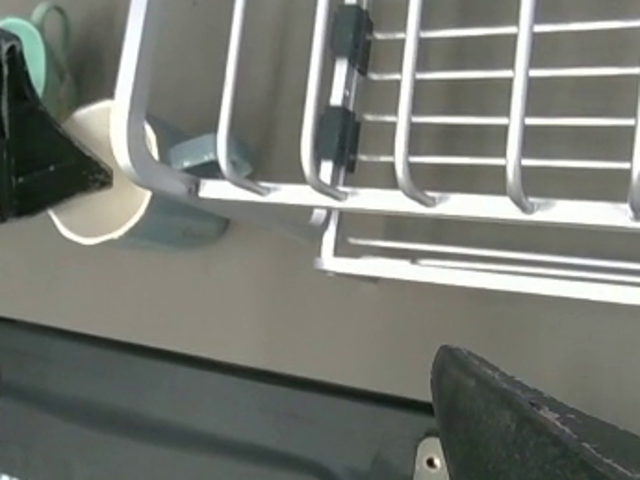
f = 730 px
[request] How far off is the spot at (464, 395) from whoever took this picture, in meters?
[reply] About 0.133 m
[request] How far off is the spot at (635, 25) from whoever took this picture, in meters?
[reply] About 0.404 m
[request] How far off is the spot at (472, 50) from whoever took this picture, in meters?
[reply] About 0.443 m
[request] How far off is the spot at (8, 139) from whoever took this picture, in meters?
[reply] About 0.360 m
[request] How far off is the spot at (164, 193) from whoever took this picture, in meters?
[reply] About 0.253 m
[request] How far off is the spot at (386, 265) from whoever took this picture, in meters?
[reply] About 0.348 m
